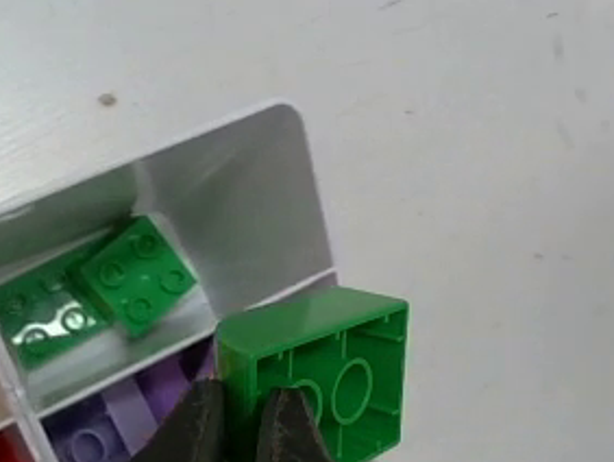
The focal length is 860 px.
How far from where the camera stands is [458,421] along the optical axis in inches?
15.32

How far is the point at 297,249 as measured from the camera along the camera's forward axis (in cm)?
26.1

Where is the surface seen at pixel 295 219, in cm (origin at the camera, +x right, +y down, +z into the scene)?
(-0.4, -0.3, 25.6)

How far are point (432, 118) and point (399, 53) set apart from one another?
0.111 feet

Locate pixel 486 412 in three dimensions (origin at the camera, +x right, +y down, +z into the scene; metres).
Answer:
(0.084, 0.085, 0.396)

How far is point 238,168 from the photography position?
0.880 ft

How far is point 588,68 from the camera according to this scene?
0.455 meters

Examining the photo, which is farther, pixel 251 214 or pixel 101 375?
pixel 251 214

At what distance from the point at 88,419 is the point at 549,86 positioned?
11.61 inches

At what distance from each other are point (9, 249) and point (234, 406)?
0.490ft

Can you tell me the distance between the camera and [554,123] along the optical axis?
0.439 meters

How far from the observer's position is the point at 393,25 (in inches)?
16.11

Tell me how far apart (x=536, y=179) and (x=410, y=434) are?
14.3 centimetres

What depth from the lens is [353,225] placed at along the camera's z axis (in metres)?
0.383

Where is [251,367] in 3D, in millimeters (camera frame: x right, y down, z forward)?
(-9, 22, 136)

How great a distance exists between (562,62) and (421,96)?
89mm

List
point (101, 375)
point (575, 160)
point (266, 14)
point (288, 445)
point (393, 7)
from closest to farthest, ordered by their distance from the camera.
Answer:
point (288, 445), point (101, 375), point (266, 14), point (393, 7), point (575, 160)

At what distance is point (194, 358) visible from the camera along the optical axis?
309 millimetres

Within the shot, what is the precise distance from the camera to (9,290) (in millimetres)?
305

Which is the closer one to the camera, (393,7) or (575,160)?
(393,7)

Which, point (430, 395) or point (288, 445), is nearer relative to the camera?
point (288, 445)

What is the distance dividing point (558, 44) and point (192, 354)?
0.853 ft

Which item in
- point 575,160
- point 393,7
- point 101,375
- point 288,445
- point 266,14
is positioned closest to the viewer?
point 288,445
